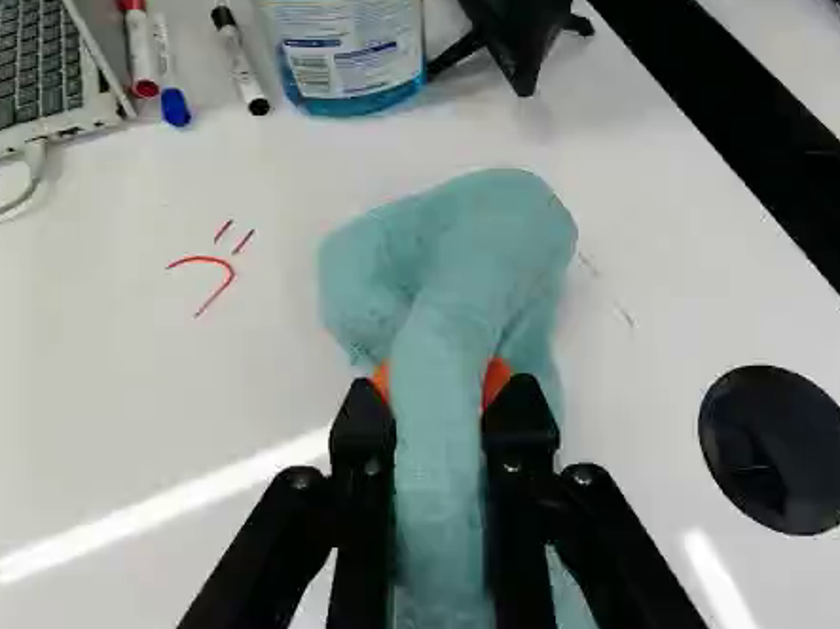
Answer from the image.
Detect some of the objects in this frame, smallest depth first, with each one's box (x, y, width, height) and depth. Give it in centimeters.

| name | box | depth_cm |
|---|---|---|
| whiteboard marker | [150, 11, 42, 116] | 34.0 |
| whiteboard marker | [210, 4, 61, 112] | 37.9 |

